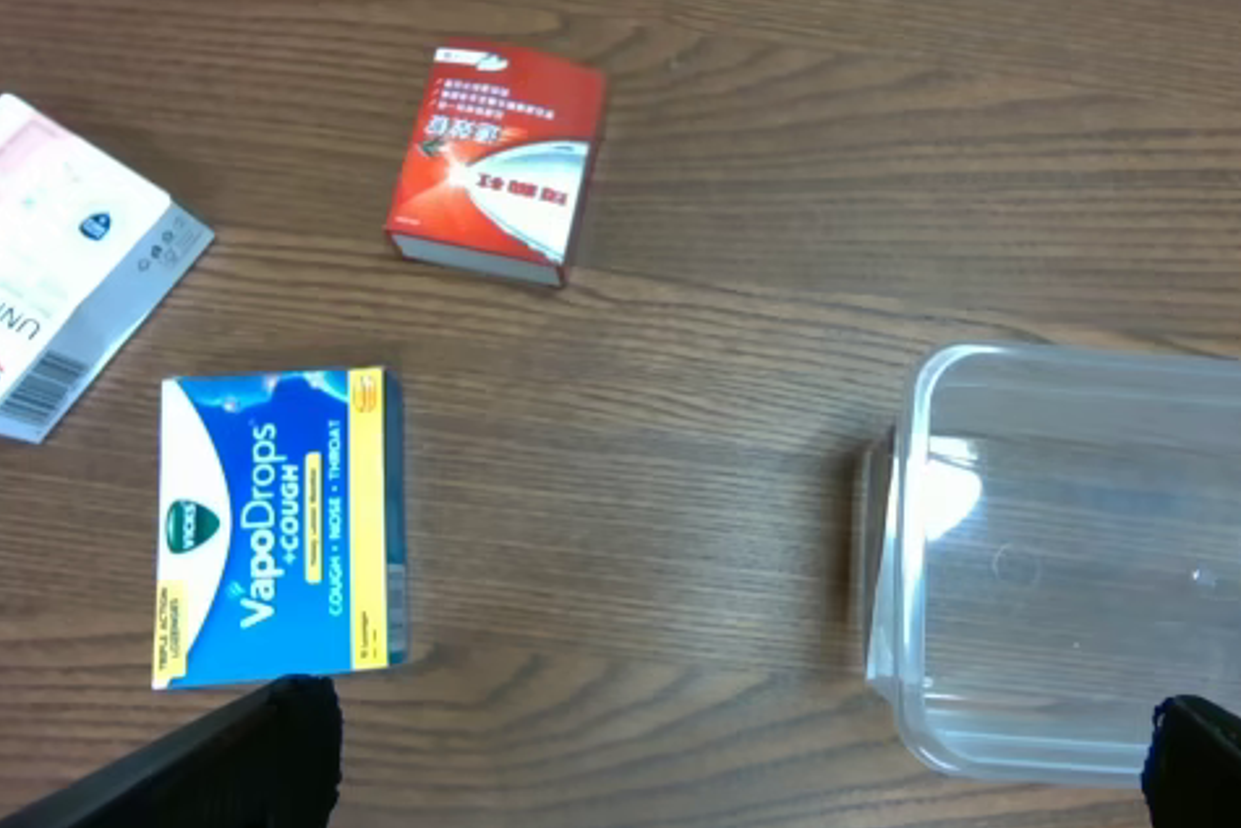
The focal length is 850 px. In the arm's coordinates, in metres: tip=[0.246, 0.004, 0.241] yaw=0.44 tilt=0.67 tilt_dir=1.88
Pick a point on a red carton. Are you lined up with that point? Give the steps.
Red carton: pixel (502, 150)
Spot straight below the gripper: (672, 639)
Offset right in the image ≈ -0.073 m
Offset up in the image ≈ 0.189 m
Image right, in the arm's axes = (cos(yaw), sin(yaw)) = (cos(0.44), sin(0.44)) = (0.905, 0.426)
Image up, in the arm's axes = (-sin(yaw), cos(yaw)) = (-0.426, 0.905)
Move = offset right · image right + offset up · image up = -0.073 · (0.905, 0.426) + 0.189 · (-0.426, 0.905) = (-0.147, 0.140) m
Goal = tip + move = (0.246, 0.004) + (-0.147, 0.140) = (0.099, 0.144) m
Length of the move = √((-0.147)² + 0.140²) = 0.203 m
Lined up (within 0.02 m)? 0.203 ≥ 0.02, so no
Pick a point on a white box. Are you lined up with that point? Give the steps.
White box: pixel (48, 244)
Spot straight below the gripper: (672, 639)
Offset right in the image ≈ -0.235 m
Offset up in the image ≈ 0.141 m
Image right, in the arm's axes = (cos(yaw), sin(yaw)) = (cos(0.44), sin(0.44)) = (0.905, 0.426)
Image up, in the arm's axes = (-sin(yaw), cos(yaw)) = (-0.426, 0.905)
Move = offset right · image right + offset up · image up = -0.235 · (0.905, 0.426) + 0.141 · (-0.426, 0.905) = (-0.273, 0.027) m
Goal = tip + move = (0.246, 0.004) + (-0.273, 0.027) = (-0.027, 0.031) m
Length of the move = √((-0.273)² + 0.027²) = 0.274 m
Lined up (within 0.02 m)? 0.274 ≥ 0.02, so no
